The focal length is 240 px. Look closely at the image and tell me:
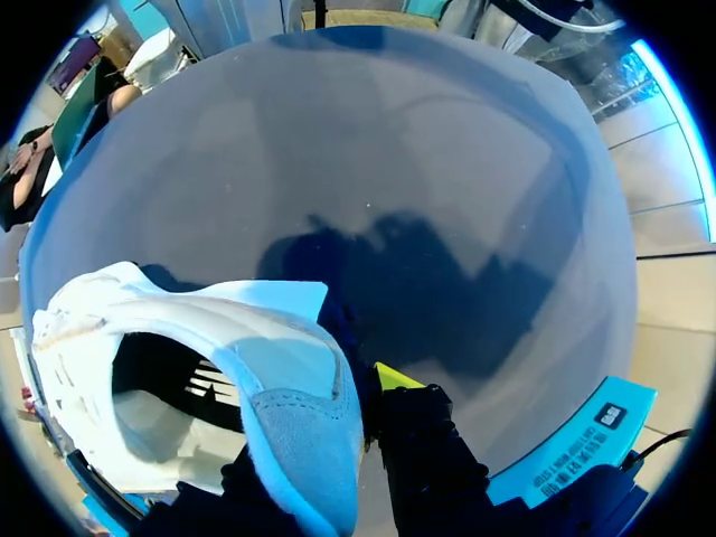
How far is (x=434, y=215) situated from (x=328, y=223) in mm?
87

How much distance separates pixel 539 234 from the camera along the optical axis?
0.652ft

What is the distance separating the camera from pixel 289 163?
0.17 m

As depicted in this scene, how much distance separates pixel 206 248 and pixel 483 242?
238mm

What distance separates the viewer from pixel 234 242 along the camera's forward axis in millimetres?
168

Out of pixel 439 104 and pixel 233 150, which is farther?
pixel 439 104

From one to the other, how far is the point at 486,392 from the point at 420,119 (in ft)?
0.90

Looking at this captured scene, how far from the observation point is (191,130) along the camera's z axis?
0.16m

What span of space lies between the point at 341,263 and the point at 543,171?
0.27 meters

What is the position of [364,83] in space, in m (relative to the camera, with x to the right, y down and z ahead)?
(0.008, -0.193, 0.183)

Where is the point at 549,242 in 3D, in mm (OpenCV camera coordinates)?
(219, -36, 200)

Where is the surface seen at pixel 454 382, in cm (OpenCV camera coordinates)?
(8.8, 9.7, 18.3)

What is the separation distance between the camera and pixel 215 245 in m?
0.17

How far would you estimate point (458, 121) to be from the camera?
19.2 centimetres

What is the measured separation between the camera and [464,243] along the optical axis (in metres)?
0.19

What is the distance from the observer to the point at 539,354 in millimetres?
195

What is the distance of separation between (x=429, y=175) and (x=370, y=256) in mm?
90

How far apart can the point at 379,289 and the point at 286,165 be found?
12.5 cm

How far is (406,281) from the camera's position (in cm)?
18.1
